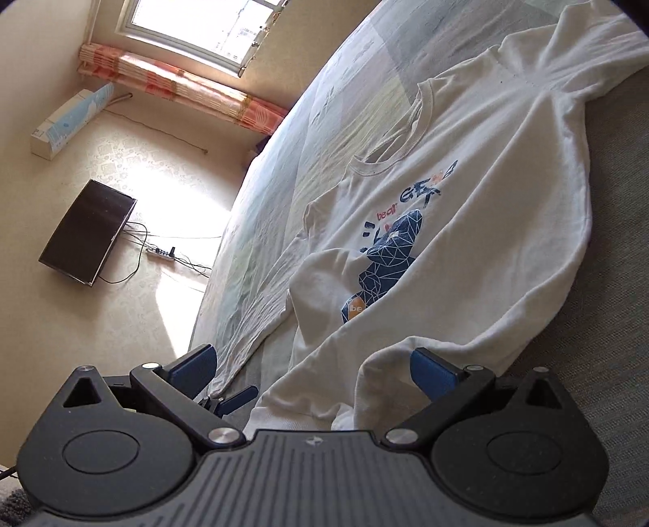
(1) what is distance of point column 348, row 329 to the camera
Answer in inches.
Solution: 9.9 inches
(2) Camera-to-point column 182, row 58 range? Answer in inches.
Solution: 76.3 inches
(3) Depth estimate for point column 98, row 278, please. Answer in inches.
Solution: 62.2 inches
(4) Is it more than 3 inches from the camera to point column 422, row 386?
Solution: yes
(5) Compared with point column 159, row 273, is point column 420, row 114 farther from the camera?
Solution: no
